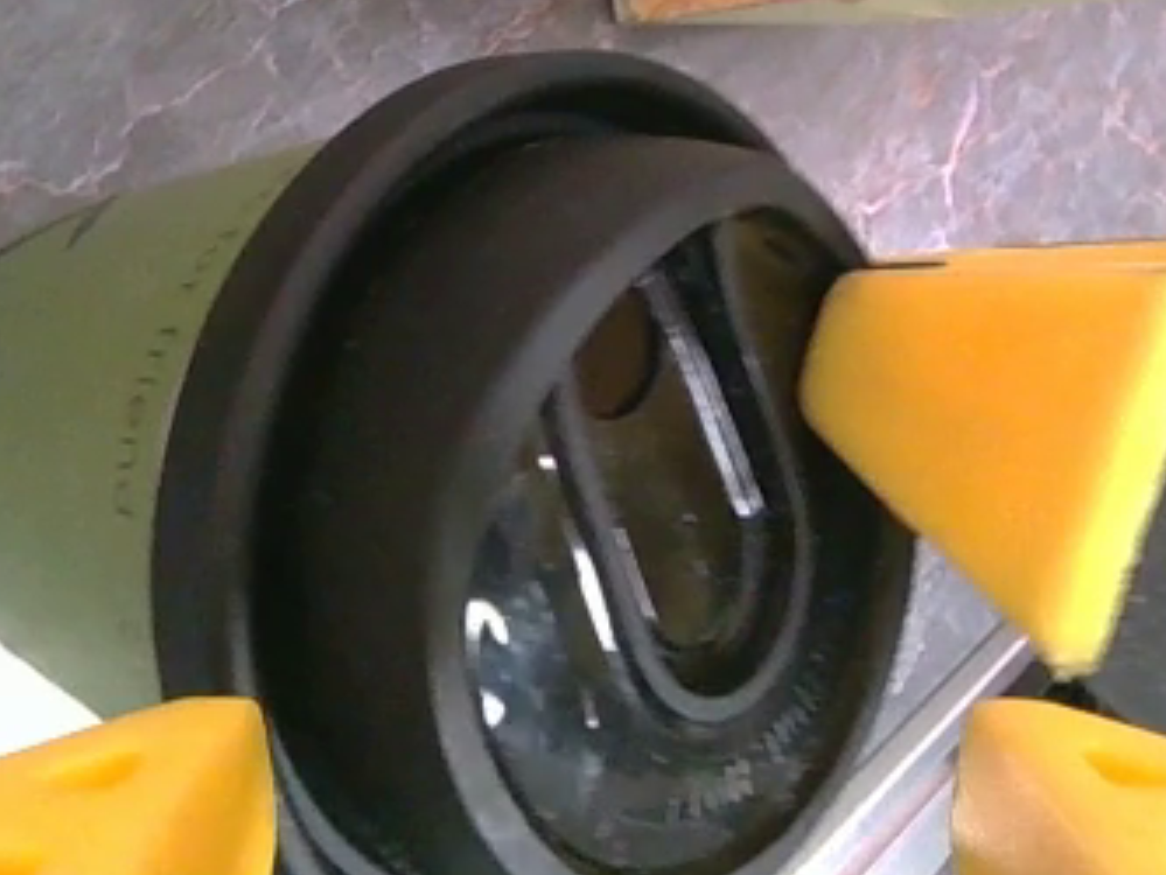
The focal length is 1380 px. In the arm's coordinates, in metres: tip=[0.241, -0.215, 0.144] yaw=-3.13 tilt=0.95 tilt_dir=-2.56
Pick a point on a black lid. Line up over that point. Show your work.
Black lid: at (544, 530)
Spot straight below the gripper: (462, 716)
Offset right in the image ≈ 0.010 m
Offset up in the image ≈ 0.012 m
Image right, in the arm's axes = (cos(yaw), sin(yaw)) = (cos(-3.13), sin(-3.13)) = (-1.000, -0.012)
Image up, in the arm's axes = (-sin(yaw), cos(yaw)) = (0.012, -1.000)
Move = offset right × image right + offset up × image up = 0.010 × (-1.000, -0.012) + 0.012 × (0.012, -1.000) = (-0.010, -0.012) m
Goal = tip + move = (0.241, -0.215) + (-0.010, -0.012) = (0.231, -0.227) m
Distance to move = √((-0.010)² + (-0.012)²) = 0.016 m
Lined up already (within 0.02 m)? 0.016 < 0.02, so yes
